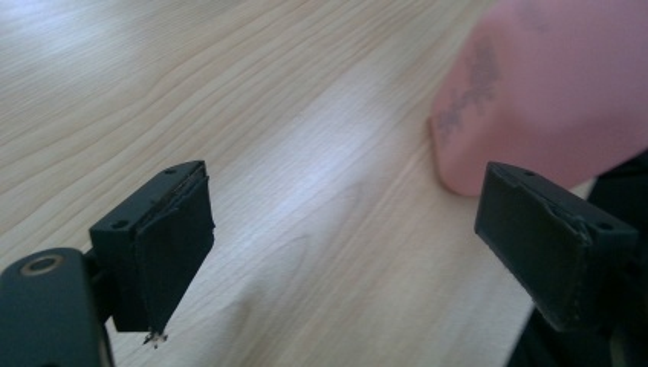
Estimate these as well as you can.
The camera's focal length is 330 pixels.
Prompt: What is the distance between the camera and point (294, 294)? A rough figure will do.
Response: 15 centimetres.

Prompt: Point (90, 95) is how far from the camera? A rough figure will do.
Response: 18 centimetres.

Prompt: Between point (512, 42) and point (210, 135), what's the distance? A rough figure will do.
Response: 14 centimetres.

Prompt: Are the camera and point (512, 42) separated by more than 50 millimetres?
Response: Yes.

